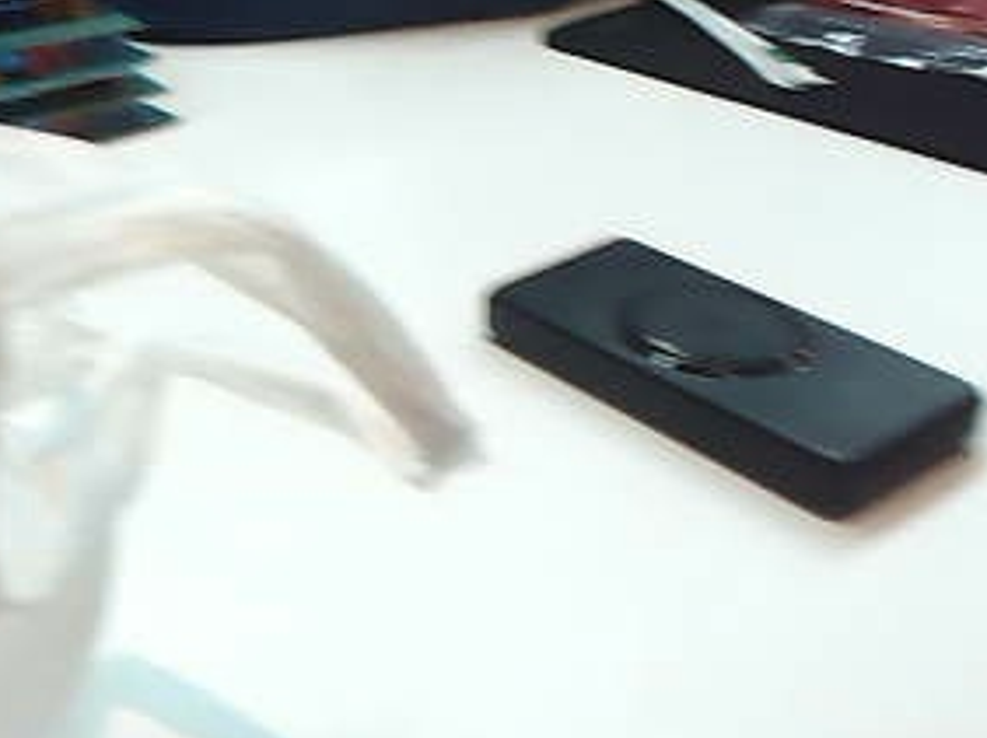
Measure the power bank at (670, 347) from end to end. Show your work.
True size: about 13.7 cm
Endpoints: (521, 280), (929, 465)
Apparent size = sqrt((929 - 521)^2 + (465 - 280)^2) = 448 px
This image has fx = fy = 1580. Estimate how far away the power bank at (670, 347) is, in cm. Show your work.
Depth = focal length * true size / apparent size = 1580 * 13.7 / 448 = 48.3 cm
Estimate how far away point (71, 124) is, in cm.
69.2
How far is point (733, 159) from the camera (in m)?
0.659
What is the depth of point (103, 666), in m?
0.377
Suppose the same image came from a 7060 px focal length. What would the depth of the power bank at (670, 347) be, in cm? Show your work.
Depth = focal length * true size / apparent size = 7060 * 13.7 / 448 = 215.9 cm
